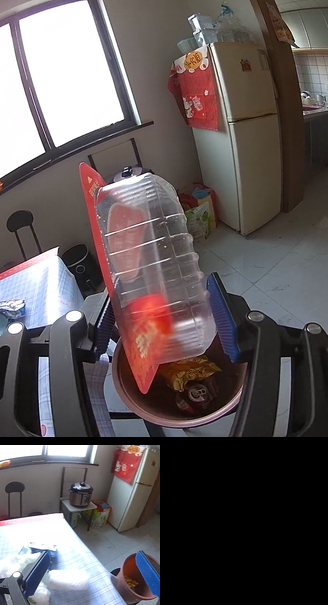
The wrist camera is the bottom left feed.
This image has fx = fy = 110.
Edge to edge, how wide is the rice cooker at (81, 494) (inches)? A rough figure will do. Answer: about 11 in
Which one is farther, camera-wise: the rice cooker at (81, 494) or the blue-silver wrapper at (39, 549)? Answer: the rice cooker
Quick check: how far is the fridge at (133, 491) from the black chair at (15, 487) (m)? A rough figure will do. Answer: about 1.42 m
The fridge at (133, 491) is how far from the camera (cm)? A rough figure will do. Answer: about 133 cm
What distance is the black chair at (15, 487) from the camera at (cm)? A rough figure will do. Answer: about 84 cm
